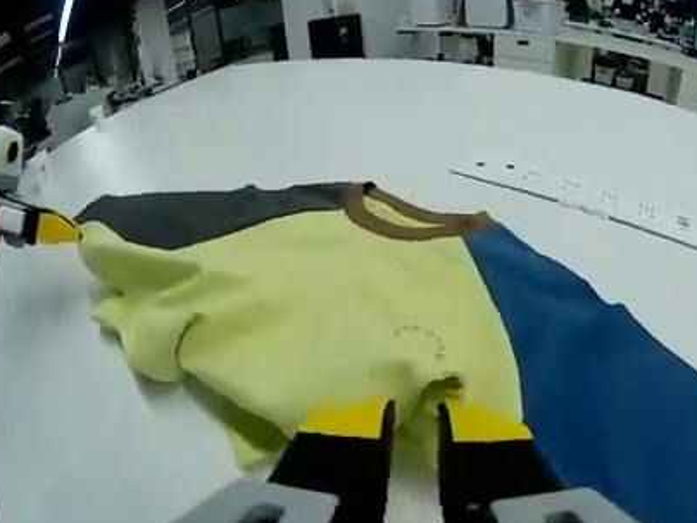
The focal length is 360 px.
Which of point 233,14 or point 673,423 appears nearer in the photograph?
point 673,423

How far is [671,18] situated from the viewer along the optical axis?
2611 millimetres

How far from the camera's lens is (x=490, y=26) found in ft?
5.781

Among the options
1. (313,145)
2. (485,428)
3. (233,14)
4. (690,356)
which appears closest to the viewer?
(485,428)

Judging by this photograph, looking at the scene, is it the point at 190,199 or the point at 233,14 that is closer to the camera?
the point at 190,199

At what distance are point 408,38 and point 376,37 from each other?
1.144 feet

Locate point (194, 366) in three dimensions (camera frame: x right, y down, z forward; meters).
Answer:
(-0.092, 0.063, 0.196)

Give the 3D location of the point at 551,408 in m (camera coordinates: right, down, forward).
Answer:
(0.100, 0.079, 0.156)

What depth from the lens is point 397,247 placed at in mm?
268

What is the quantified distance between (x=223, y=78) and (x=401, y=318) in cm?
128.7

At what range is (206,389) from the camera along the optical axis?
206mm

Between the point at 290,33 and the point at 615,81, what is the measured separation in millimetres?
3721

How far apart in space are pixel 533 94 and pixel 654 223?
1.374 feet

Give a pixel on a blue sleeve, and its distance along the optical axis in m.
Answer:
(649, 399), 0.140 m

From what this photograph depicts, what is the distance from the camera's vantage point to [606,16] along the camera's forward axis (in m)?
3.179

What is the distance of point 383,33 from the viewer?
230.0 cm

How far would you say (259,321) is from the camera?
0.712 feet

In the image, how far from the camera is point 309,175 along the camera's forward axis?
1.348 ft
